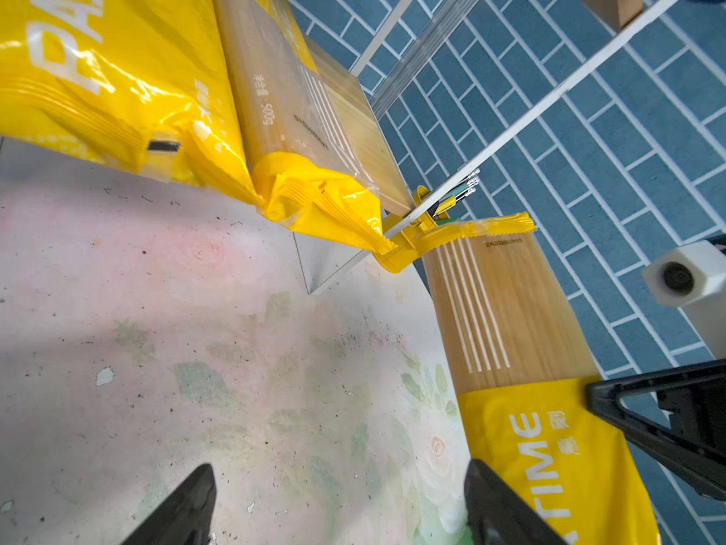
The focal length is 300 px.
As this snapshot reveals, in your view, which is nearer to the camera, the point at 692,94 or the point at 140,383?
the point at 140,383

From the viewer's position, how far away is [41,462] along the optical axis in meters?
0.155

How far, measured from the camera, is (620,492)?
156 mm

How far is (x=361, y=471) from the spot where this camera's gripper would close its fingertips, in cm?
25.5

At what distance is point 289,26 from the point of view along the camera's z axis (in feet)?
0.768

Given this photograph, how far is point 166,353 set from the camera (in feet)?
0.764

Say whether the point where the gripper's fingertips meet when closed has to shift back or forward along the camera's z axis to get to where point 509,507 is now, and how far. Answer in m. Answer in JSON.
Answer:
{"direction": "back", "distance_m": 0.018}

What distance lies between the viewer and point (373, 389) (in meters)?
0.376

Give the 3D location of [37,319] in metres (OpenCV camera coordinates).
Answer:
(-0.220, 0.029, 0.187)

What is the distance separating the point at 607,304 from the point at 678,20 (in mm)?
376

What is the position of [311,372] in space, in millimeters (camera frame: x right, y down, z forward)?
(-57, 103, 325)

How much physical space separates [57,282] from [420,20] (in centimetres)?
72.5

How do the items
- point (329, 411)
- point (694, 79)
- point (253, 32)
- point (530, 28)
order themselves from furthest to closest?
point (530, 28) > point (694, 79) > point (329, 411) > point (253, 32)

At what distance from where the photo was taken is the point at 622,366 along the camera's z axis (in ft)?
1.719

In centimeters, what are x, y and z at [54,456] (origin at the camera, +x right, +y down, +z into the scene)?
(-18.5, 10.2, 16.0)

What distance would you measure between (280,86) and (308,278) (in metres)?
0.256

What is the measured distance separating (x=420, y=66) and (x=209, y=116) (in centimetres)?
71.7

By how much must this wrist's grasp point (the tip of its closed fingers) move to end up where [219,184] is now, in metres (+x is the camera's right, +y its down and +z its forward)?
(-0.049, -0.091, 0.031)

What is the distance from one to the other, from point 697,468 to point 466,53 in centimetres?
69.9

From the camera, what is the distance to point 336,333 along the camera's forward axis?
0.381m

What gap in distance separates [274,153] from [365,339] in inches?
12.46

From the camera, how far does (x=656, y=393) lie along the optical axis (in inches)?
6.89

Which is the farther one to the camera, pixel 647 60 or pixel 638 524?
pixel 647 60

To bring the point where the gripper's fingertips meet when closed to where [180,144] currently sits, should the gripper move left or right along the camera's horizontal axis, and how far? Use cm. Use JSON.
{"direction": "left", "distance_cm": 5.6}

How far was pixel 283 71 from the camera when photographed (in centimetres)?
17.4

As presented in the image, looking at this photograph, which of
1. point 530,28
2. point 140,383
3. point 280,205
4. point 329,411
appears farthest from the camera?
point 530,28

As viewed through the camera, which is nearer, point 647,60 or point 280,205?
point 280,205
